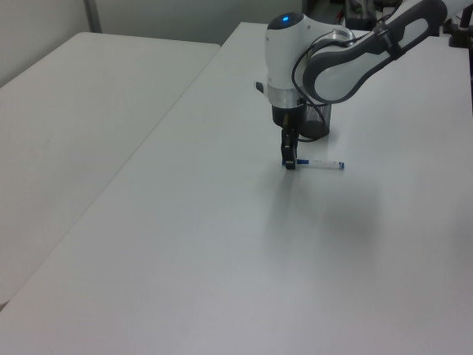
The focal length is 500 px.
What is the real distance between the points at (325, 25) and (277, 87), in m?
0.15
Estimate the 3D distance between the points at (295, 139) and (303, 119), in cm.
5.6
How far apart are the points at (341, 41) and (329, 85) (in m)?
0.10
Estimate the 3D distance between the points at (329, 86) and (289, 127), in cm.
19.9
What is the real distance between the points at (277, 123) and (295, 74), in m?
0.13
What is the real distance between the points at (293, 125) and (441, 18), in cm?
35.6
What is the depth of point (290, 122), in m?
1.06
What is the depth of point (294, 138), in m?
1.10
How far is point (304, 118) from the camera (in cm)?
106.8
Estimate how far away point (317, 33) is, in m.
0.94
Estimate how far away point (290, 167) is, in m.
1.14
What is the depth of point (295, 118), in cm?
105.1
